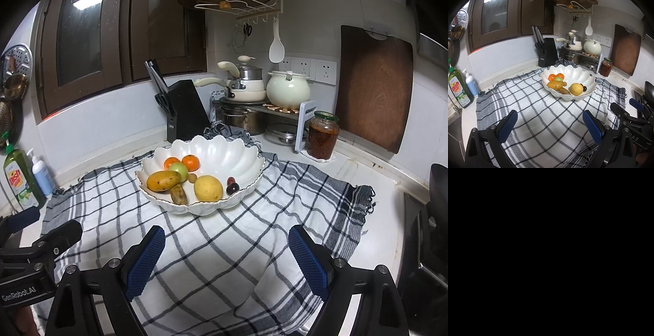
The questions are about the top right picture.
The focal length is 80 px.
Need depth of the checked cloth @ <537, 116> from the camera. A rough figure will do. About 0.28 m.
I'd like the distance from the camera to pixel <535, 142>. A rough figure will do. About 0.20 m.
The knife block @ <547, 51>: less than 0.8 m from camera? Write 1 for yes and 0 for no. 1
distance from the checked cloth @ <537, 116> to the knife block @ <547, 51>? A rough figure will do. About 0.44 m.
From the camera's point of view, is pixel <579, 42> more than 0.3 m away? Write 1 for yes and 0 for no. 1
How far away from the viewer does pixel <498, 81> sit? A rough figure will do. About 0.44 m.
